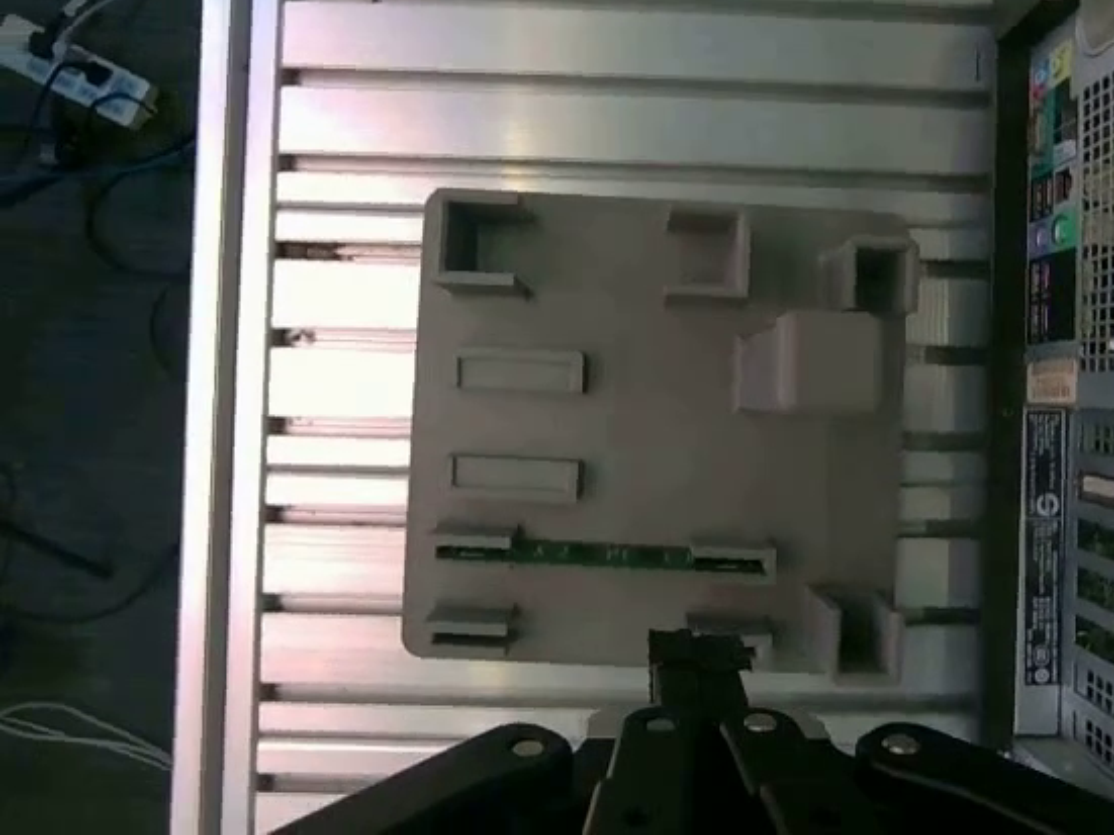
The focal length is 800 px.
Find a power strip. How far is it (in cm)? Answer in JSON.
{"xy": [128, 108], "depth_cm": 114.4}
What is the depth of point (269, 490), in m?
0.357
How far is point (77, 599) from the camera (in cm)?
113.9
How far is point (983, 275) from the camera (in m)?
0.365
